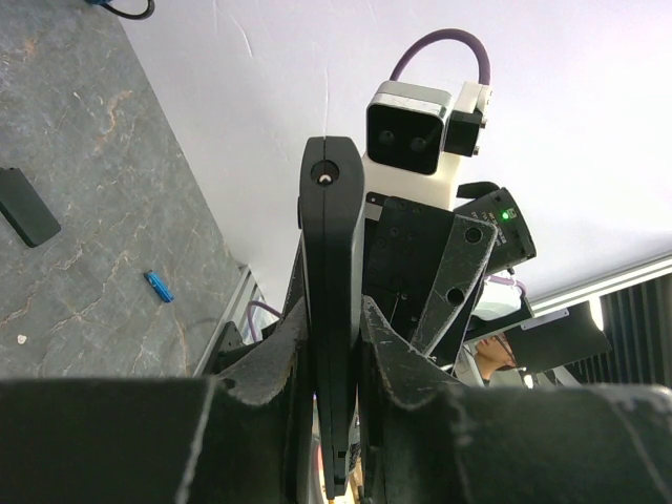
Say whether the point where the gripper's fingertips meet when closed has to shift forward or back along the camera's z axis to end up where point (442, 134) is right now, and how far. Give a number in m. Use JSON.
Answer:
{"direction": "forward", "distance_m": 0.063}

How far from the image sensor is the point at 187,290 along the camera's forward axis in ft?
1.750

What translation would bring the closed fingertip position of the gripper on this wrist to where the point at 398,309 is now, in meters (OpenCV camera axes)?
(0.033, 0.011, 0.074)

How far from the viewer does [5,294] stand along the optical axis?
275 mm

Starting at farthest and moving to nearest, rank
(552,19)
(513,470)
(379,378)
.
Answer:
(552,19) → (379,378) → (513,470)

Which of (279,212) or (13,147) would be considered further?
(279,212)

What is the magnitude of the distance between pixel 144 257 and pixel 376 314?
403 millimetres

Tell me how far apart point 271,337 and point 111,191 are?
0.415m

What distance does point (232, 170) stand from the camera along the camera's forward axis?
0.735 meters

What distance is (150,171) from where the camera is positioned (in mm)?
546

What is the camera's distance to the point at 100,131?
1.501 feet

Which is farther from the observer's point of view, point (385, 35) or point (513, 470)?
point (385, 35)

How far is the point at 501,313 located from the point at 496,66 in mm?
433

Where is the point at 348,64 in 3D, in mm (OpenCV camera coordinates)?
(9, -318, 692)

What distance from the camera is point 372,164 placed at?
242 millimetres

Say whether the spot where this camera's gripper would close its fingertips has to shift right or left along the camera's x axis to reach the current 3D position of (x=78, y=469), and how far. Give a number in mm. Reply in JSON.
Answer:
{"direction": "left", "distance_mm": 16}

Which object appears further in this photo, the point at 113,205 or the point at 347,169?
the point at 113,205

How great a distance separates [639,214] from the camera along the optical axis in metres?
0.807

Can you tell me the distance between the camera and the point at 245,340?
665 mm

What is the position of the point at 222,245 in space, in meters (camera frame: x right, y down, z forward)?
(-0.210, -0.014, 0.718)

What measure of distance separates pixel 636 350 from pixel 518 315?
129.71 inches

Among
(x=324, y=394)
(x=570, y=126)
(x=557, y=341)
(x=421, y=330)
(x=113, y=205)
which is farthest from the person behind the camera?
(x=557, y=341)

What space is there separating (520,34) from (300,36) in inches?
14.45

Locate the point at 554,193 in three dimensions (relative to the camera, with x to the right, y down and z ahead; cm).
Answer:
(40.9, -11.4, 78.8)

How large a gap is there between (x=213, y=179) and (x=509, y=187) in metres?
0.551

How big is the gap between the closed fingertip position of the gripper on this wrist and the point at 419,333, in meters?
0.053

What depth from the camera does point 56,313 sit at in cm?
31.0
